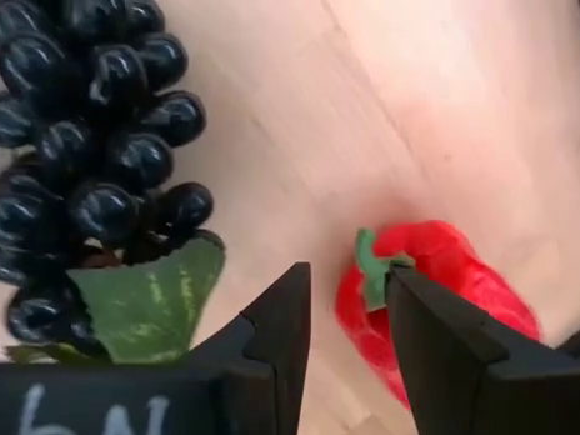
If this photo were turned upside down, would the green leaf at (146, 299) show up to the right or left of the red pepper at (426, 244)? right
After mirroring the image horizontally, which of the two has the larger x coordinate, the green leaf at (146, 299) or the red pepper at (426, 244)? the green leaf
